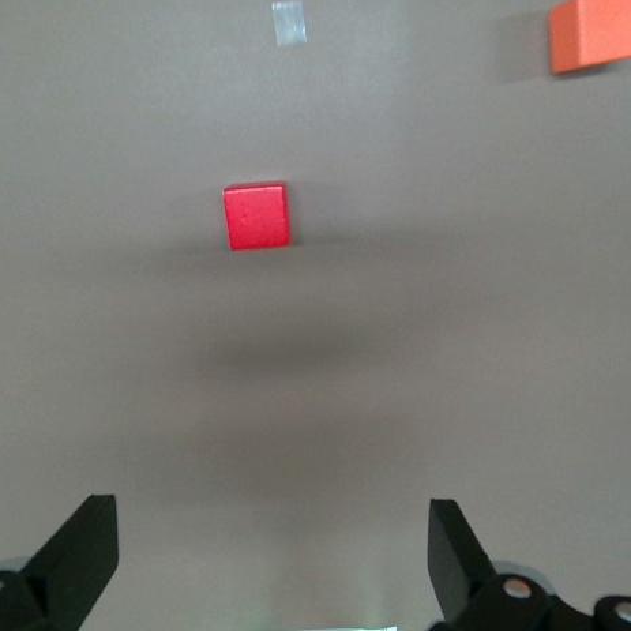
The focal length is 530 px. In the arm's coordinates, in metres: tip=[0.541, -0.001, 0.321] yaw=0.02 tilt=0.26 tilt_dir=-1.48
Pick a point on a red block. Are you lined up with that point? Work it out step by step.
Red block: pixel (256, 211)
Going straight down, the gripper lands at: (288, 254)
Offset right in the image ≈ -0.023 m
Offset up in the image ≈ 0.045 m
Image right, in the arm's axes = (cos(yaw), sin(yaw)) = (cos(0.02), sin(0.02)) = (1.000, 0.020)
Image up, in the arm's axes = (-sin(yaw), cos(yaw)) = (-0.020, 1.000)
Move = offset right × image right + offset up × image up = -0.023 × (1.000, 0.020) + 0.045 × (-0.020, 1.000) = (-0.024, 0.045) m
Target = tip + move = (0.541, -0.001) + (-0.024, 0.045) = (0.517, 0.044) m
Length of the move = √((-0.024)² + 0.045²) = 0.051 m
Lined up (within 0.02 m)? 0.051 ≥ 0.02, so no
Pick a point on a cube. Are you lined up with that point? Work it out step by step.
Cube: pixel (598, 27)
Going straight down, the gripper lands at: (288, 254)
Offset right in the image ≈ 0.238 m
Offset up in the image ≈ 0.175 m
Image right, in the arm's axes = (cos(yaw), sin(yaw)) = (cos(0.02), sin(0.02)) = (1.000, 0.020)
Image up, in the arm's axes = (-sin(yaw), cos(yaw)) = (-0.020, 1.000)
Move = offset right × image right + offset up × image up = 0.238 × (1.000, 0.020) + 0.175 × (-0.020, 1.000) = (0.234, 0.180) m
Target = tip + move = (0.541, -0.001) + (0.234, 0.180) = (0.775, 0.179) m
Length of the move = √(0.234² + 0.180²) = 0.295 m
Lined up (within 0.02 m)? 0.295 ≥ 0.02, so no
